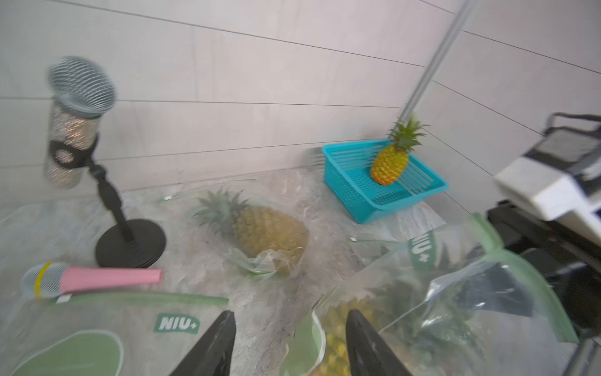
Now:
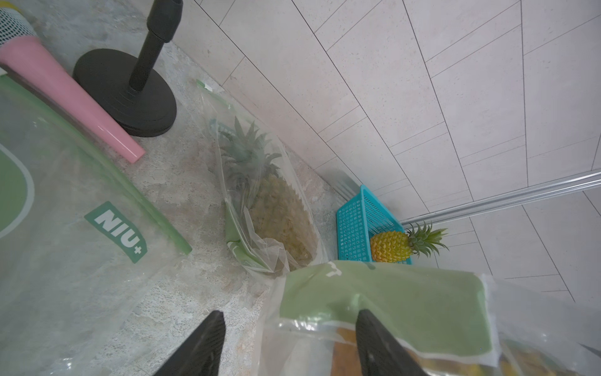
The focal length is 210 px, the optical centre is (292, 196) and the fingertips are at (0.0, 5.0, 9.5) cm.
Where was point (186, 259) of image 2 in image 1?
[229, 307]
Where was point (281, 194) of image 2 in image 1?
[254, 218]
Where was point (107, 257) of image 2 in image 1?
[182, 342]
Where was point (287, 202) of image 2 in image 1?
[260, 219]
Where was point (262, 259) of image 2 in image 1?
[265, 269]
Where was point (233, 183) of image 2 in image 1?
[226, 236]
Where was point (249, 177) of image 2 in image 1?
[230, 225]
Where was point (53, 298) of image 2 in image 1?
out of view
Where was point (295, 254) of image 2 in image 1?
[287, 247]
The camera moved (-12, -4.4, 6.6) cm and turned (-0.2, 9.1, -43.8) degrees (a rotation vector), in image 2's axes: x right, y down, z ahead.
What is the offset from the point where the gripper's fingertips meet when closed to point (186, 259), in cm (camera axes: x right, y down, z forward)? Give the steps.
Match in image 1: (229, 307)
Lens distortion: small, but non-square pixels can throw off triangulation
Depth by eye ~ 27.9 cm
Right of the camera ~ -14.0 cm
Down from the camera ~ 7.8 cm
From the fingertips = (right, down, depth) - fingertips = (-14.0, 7.8, 27.9) - (0.0, 5.0, 9.5) = (-14.0, 2.8, 18.4) cm
Would closing now pinch that exact spot? no
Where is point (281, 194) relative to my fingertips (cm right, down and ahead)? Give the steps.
Match in image 1: (254, 218)
Lens distortion: small
With the camera's turn undone = (254, 218) rotated by (0.2, -9.1, 43.8) degrees = (217, 172)
Parallax in x = 217 - 281 = -64 px
Pixels from centre = 217 - 292 = -75 px
Depth = (focal length * move right - pixels from centre * move ahead) / parallax = (210 * (-12) - (-75) * 6.6) / (-64) = (-2520 - (-495)) / (-64) = -2025 / (-64) = 31.6 cm
Right of the camera = (x - centre x) * depth / focal length = (281 - 292) * 31.6 / 210 = -1.7 cm
Down from the camera = (y - centre y) * depth / focal length = (194 - 196) * 31.6 / 210 = -0.3 cm
From the fingertips = (right, down, depth) - fingertips = (-1.7, -0.3, 31.6) - (0.0, 5.0, 9.5) = (-1.7, -5.3, 22.1) cm
Would closing now pinch that exact spot? no
